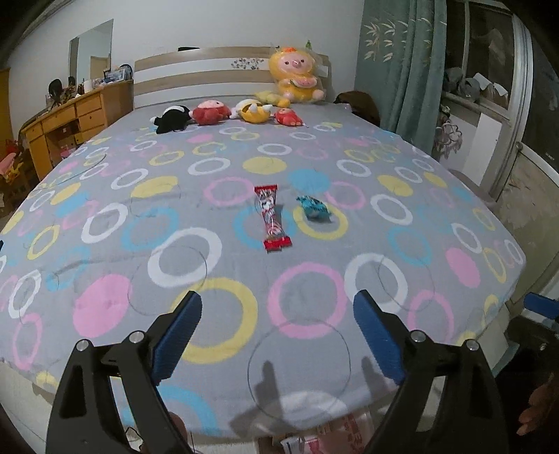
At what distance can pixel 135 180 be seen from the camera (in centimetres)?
43.1

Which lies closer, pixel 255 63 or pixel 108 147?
pixel 108 147

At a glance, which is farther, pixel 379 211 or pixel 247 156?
pixel 247 156

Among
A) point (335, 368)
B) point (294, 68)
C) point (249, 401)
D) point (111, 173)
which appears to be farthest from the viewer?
point (294, 68)

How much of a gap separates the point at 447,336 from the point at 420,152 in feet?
3.027

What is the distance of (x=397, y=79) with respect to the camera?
40.64 inches

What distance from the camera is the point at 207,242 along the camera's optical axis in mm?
300

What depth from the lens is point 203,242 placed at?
11.78 inches

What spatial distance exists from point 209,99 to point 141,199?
1493mm

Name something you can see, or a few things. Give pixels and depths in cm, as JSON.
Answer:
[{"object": "bed", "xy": [104, 244], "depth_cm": 27.4}, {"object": "red wrapper", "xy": [273, 218], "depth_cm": 31.3}, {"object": "crumpled blue wrapper", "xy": [313, 208], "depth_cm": 34.8}]

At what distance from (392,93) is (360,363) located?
1.668 metres

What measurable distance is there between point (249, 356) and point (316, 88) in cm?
176.1

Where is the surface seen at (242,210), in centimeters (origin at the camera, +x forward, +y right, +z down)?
(36.4, -5.9, -4.3)

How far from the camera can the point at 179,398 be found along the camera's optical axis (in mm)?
143

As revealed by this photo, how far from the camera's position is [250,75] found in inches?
57.55

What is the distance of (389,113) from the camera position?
1.224 meters

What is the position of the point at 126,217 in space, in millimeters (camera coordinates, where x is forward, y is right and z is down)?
(326, -277, -32)

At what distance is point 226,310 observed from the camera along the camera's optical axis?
0.734 feet
